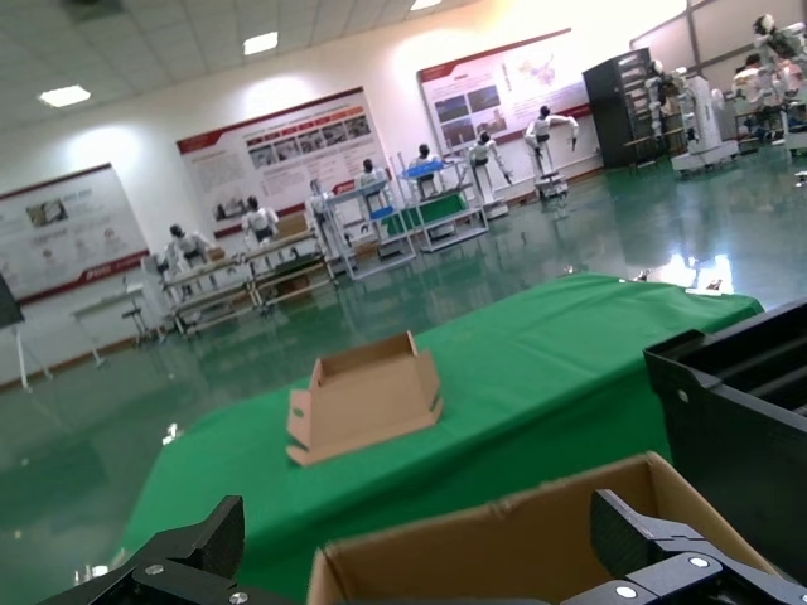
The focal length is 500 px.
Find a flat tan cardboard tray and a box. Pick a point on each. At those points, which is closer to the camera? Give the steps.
Flat tan cardboard tray: pixel (366, 403), depth ≈ 96.7 cm
Box: pixel (505, 548), depth ≈ 35.1 cm
Depths: 35.1 < 96.7
Answer: box
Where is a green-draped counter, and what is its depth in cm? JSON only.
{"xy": [555, 347], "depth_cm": 98.7}
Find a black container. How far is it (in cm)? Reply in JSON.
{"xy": [738, 397], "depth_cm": 38.0}
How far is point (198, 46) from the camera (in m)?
6.734
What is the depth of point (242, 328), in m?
6.498
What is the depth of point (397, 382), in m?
1.000
